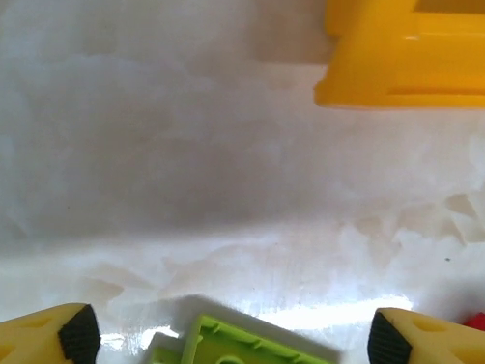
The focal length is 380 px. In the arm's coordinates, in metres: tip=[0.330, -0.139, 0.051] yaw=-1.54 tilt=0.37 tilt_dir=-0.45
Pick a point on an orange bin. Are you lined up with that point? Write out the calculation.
Orange bin: at (441, 28)
Where the gripper would land: (212, 269)
Gap right in the image ≈ 0.044 m
Gap up in the image ≈ 0.070 m
Image right, in the arm's axes = (cos(yaw), sin(yaw)) = (cos(-1.54), sin(-1.54)) = (0.031, -1.000)
Image up, in the arm's axes = (-sin(yaw), cos(yaw)) = (1.000, 0.031)
Move = gap right · image right + gap up · image up = 0.044 · (0.031, -1.000) + 0.070 · (1.000, 0.031) = (0.071, -0.042) m
Goal = tip + move = (0.330, -0.139) + (0.071, -0.042) = (0.401, -0.181) m
Distance to move = √(0.071² + (-0.042)²) = 0.082 m
Lined up (within 0.02 m)? 0.082 ≥ 0.02, so no
